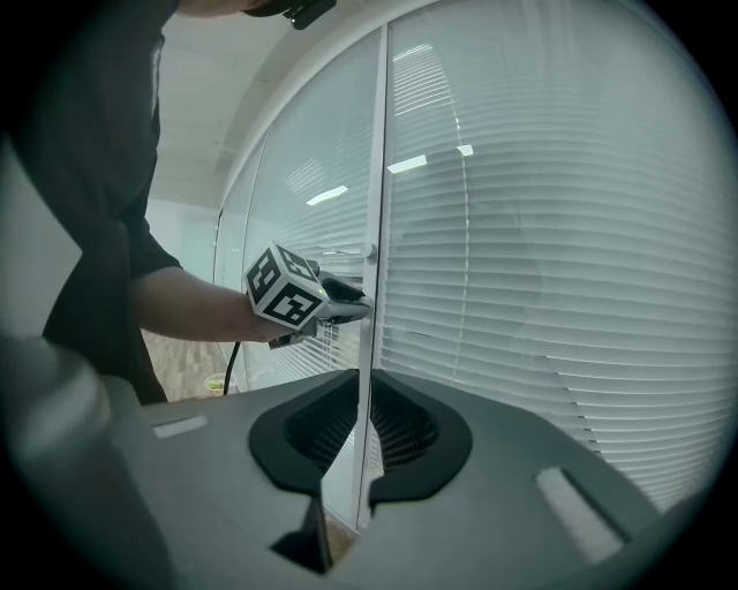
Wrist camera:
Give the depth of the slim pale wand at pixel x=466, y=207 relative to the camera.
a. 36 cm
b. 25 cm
b. 25 cm

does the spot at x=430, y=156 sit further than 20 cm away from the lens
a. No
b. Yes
b. Yes

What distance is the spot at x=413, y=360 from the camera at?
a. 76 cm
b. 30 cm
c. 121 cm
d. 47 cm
b. 30 cm

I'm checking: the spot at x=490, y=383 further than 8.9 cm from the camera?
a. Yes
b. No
a. Yes

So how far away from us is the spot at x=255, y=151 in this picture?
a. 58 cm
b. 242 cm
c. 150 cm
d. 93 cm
d. 93 cm

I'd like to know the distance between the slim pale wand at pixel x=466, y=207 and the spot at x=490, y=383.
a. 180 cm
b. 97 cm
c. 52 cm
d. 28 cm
d. 28 cm

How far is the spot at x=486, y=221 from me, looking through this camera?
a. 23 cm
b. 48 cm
a. 23 cm

